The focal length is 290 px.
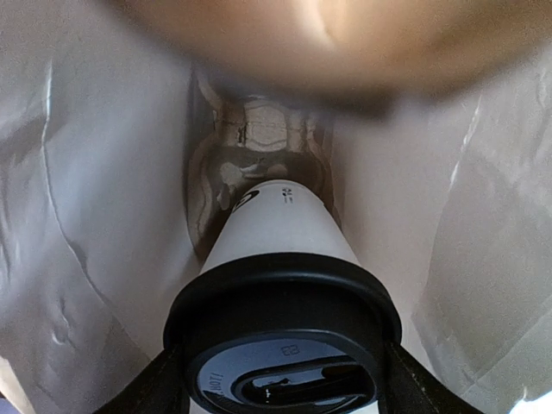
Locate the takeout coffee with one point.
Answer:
(280, 250)

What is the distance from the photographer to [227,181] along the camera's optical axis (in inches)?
7.18

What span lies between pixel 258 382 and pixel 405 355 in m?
0.048

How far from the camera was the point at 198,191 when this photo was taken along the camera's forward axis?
0.604ft

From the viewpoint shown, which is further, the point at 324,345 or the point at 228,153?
the point at 228,153

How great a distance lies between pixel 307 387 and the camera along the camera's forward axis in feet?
0.275

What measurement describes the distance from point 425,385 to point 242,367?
52 millimetres

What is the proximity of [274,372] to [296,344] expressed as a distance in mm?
13

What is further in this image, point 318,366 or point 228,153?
point 228,153

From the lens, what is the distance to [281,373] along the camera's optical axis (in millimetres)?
76

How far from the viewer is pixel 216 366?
0.073 meters

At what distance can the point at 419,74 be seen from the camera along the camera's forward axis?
0.523 ft

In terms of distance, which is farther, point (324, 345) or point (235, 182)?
point (235, 182)

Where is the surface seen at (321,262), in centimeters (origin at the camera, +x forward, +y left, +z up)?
(7.9, -1.1, -1.6)

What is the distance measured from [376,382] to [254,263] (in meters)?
0.055

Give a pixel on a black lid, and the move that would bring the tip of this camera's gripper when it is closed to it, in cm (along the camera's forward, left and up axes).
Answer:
(285, 345), offset (-1.9, 0.0, 1.7)

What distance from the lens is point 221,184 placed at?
18.3 cm

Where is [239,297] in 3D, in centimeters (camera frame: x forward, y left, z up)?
(7.7, 1.1, -2.6)

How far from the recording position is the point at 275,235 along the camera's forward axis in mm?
100
